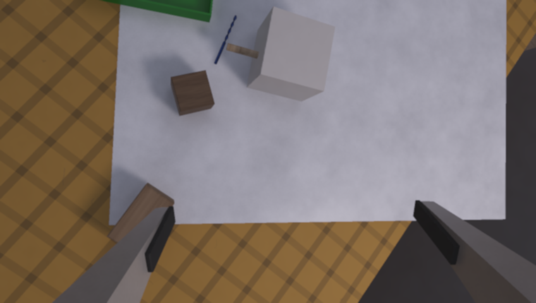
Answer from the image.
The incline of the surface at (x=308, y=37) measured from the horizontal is 0 degrees.
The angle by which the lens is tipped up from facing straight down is 16 degrees.
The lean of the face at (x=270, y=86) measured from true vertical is 0 degrees.
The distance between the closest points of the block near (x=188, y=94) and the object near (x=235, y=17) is 1.9cm.
